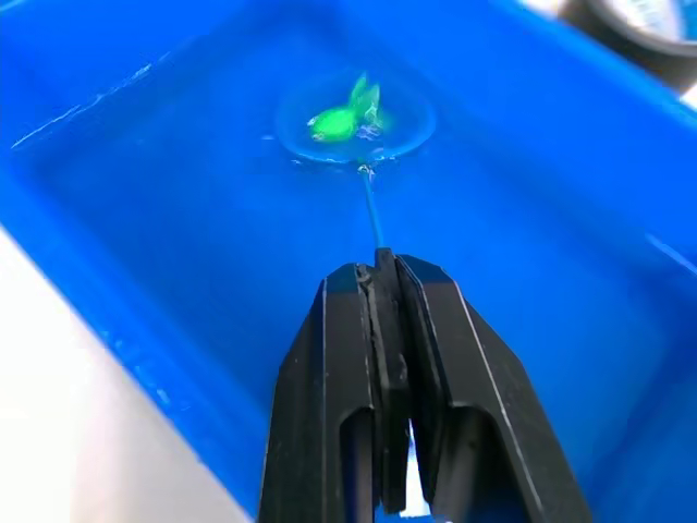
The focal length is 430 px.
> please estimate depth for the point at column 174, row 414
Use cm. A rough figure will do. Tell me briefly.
About 9 centimetres from the camera.
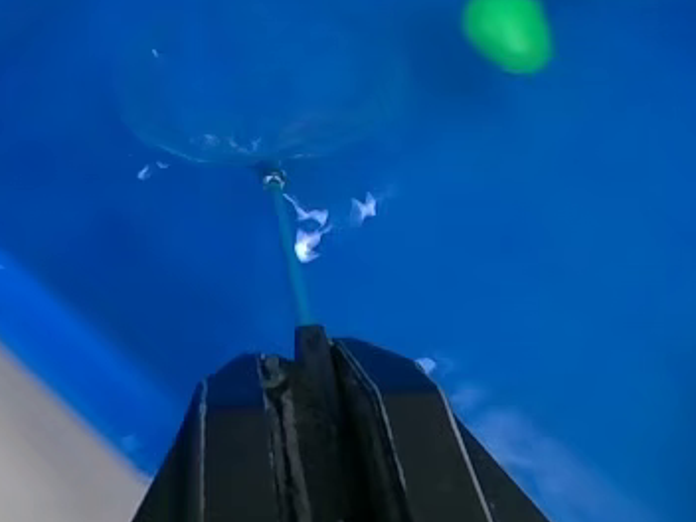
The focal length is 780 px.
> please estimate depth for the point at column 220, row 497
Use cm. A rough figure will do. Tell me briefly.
About 6 centimetres from the camera.
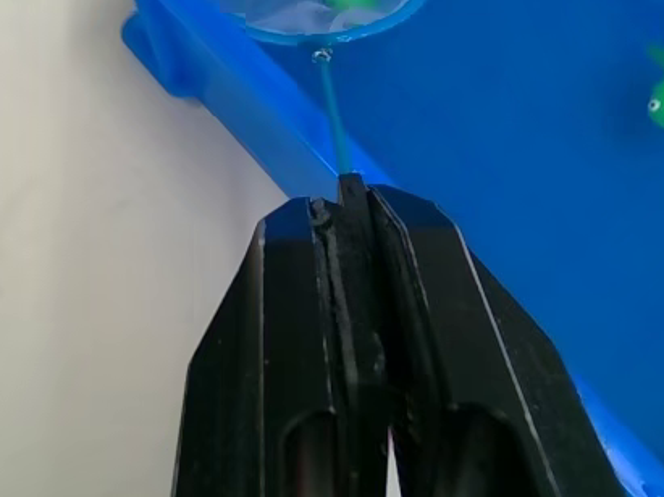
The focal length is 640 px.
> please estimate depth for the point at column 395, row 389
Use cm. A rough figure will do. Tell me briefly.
About 6 centimetres from the camera.
